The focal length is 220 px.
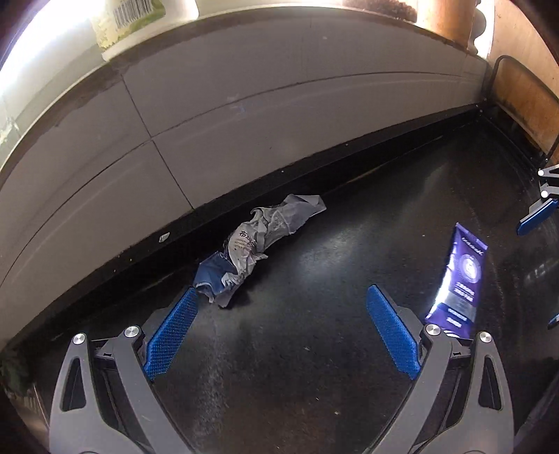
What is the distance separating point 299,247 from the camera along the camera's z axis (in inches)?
7.37

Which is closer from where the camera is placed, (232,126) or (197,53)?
(197,53)

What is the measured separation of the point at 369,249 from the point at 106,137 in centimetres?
21.6

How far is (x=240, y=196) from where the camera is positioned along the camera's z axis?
17.3 cm

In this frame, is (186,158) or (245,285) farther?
(245,285)

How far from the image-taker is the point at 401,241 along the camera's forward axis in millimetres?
181

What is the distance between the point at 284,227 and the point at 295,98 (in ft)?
0.33

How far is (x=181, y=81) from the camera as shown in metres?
0.09

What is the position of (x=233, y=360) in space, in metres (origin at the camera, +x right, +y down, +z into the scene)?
(-0.036, 0.104, 0.140)

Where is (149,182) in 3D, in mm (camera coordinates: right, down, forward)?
(-90, -30, 126)

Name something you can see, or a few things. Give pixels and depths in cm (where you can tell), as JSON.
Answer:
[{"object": "bottle", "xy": [126, 21]}, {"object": "tiled wall", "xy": [244, 104], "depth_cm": 12.2}, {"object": "wooden board", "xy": [524, 87]}, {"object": "crumpled wrapper", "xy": [258, 244], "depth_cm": 16.3}]

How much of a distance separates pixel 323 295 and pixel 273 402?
0.10m

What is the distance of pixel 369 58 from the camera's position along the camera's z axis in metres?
0.13

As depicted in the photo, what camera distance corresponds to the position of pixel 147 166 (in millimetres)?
117

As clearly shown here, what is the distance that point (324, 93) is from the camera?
143 mm

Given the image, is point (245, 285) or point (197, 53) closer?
point (197, 53)

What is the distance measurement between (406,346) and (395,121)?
9.71 inches

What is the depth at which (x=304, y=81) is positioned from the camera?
128 mm
